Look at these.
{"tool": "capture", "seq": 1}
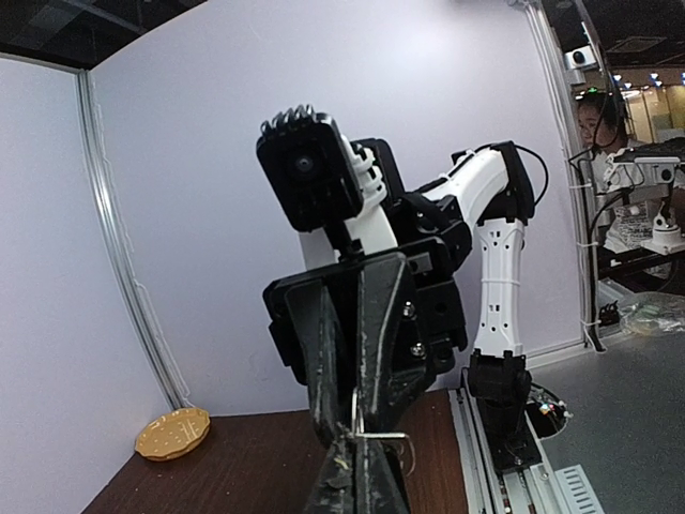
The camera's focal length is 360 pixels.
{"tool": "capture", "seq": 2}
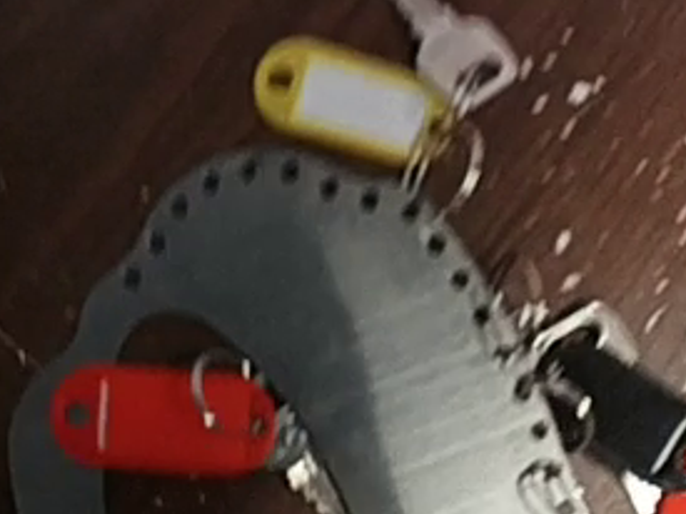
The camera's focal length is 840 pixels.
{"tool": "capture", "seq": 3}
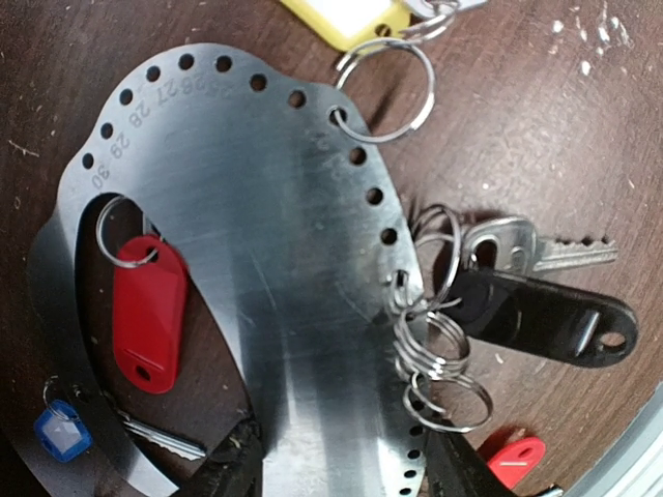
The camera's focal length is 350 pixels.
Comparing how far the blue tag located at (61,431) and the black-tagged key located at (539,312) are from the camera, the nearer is the black-tagged key.
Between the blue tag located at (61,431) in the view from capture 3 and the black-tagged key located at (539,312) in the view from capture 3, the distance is 16.7 centimetres.
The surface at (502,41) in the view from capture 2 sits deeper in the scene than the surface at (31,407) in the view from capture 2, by 3.4 centimetres.
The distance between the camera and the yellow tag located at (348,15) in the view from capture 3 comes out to 6.4 centimetres.
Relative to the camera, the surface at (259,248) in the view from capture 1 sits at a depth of 72.2 centimetres.
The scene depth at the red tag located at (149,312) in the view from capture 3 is 8.1 centimetres.
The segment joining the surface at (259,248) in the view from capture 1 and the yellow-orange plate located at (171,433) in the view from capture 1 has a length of 47.8 centimetres.
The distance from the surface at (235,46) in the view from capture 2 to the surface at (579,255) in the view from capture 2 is 9.8 centimetres.
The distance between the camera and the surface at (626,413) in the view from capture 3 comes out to 9.6 centimetres.
